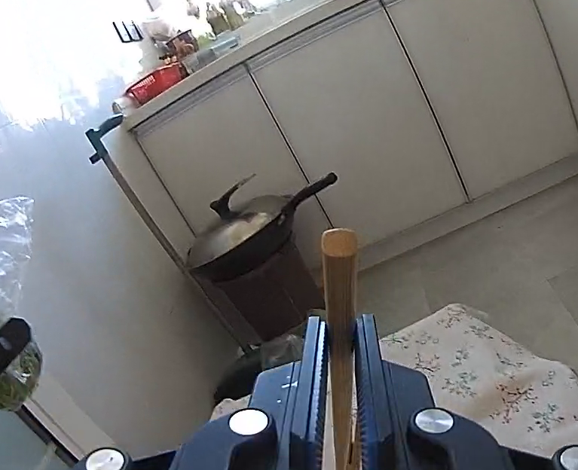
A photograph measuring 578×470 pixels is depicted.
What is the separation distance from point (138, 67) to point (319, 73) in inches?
28.70

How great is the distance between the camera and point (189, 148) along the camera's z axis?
133.1 centimetres

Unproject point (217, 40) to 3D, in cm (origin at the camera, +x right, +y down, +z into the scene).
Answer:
(-29.6, -76.0, 170.4)

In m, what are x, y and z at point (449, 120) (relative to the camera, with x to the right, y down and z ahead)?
(0.445, -0.320, 1.216)

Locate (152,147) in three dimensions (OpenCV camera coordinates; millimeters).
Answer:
(-415, -260, 1343)

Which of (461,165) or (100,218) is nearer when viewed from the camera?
(100,218)

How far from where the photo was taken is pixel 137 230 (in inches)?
46.56

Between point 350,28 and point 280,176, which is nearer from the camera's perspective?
point 350,28

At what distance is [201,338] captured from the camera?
1245mm

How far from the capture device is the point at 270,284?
1.175 m

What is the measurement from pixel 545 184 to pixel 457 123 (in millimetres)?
360

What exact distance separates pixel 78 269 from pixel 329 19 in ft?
2.874

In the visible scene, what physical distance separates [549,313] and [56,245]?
106.2cm

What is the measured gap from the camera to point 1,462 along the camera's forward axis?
0.468m

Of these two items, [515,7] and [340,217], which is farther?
[340,217]

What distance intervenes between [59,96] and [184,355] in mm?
736

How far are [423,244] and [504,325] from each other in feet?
1.563

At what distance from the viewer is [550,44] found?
1.074 m

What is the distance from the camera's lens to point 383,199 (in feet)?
4.408

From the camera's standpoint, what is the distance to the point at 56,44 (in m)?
1.094

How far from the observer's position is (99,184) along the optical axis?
3.619 feet
